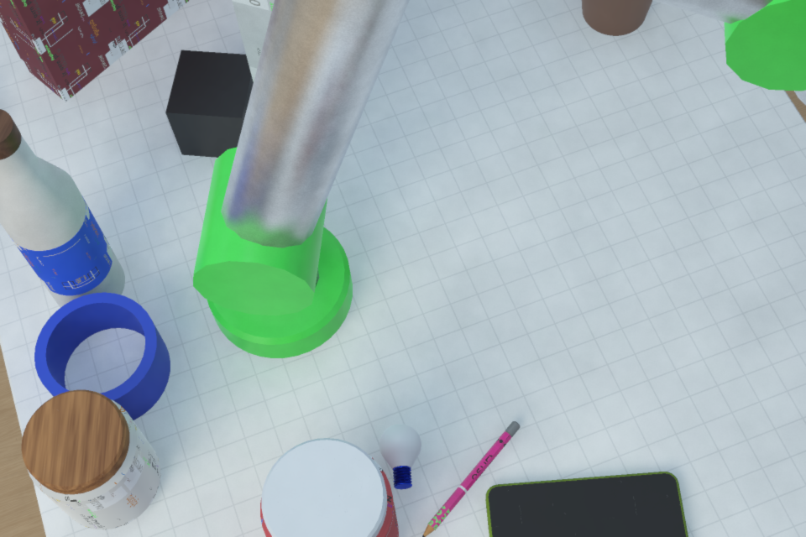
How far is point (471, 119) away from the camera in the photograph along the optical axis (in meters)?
1.034

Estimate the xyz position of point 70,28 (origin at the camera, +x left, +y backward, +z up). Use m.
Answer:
(0.284, -1.007, 0.205)

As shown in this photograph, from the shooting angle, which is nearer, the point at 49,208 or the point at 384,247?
the point at 49,208

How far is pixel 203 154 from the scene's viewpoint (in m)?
1.026

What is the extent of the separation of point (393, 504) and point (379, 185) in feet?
1.036

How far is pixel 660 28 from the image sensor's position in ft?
3.510

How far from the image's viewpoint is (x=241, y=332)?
0.912 metres

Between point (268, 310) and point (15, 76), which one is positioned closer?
point (268, 310)

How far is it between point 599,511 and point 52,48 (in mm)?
591

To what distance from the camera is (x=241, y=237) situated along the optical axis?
816 mm

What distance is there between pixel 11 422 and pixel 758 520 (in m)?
1.389

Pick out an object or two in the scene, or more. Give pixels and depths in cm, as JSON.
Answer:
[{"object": "bottle", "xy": [53, 223], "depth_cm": 83.8}, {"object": "cube", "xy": [209, 101], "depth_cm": 97.6}]

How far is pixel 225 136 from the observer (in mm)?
995

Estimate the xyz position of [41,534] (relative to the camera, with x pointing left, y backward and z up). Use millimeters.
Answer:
(562, -1832, -415)

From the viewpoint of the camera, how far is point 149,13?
1075 mm

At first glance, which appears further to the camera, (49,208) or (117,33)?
(117,33)

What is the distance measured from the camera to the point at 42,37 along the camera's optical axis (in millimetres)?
987

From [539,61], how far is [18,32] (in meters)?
0.454
